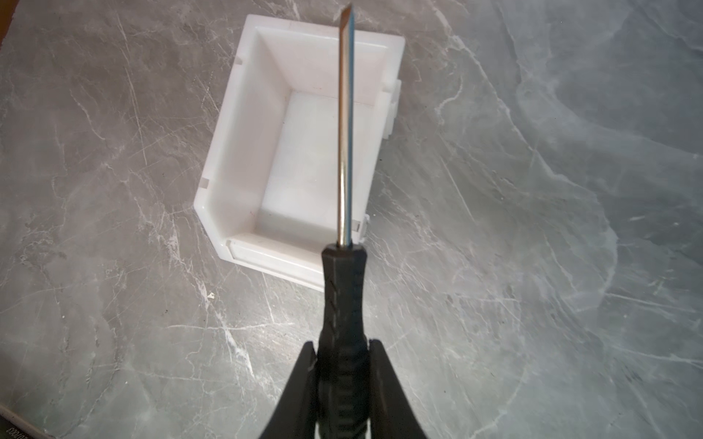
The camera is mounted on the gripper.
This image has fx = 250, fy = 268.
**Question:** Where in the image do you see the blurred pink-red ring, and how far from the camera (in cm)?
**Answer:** No blurred pink-red ring in view, so I can't say.

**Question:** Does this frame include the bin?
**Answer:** yes

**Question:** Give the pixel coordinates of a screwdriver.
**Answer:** (342, 288)

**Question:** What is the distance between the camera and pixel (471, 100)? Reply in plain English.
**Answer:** In camera coordinates, pixel (471, 100) has a depth of 23.6cm.

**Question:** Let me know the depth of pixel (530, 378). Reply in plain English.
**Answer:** The depth of pixel (530, 378) is 20.7cm.

